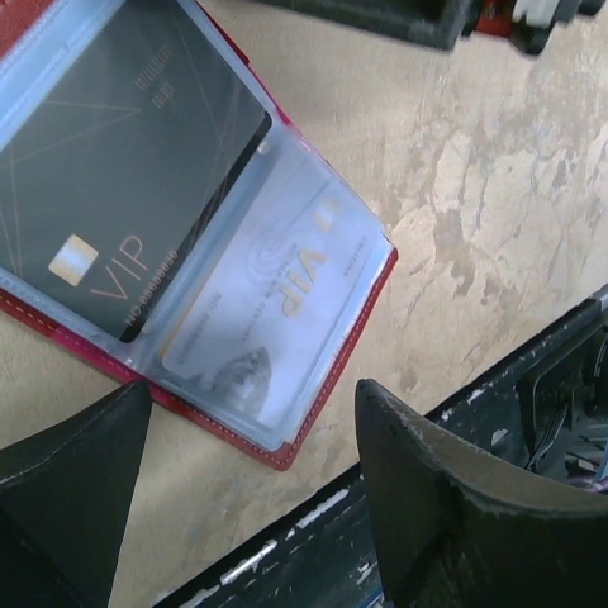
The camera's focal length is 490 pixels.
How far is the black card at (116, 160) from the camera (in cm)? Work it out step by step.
Actual size ≈ 8.5 cm
Edges: (34, 288), (200, 32)
Apparent size = sqrt((200 - 34)^2 + (288 - 32)^2) = 305 px
Distance from the camera = focal length * actual size / apparent size = 490 * 8.5 / 305 = 13.7 cm
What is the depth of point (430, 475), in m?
0.08
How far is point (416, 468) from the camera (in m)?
0.09
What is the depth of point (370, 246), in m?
0.19
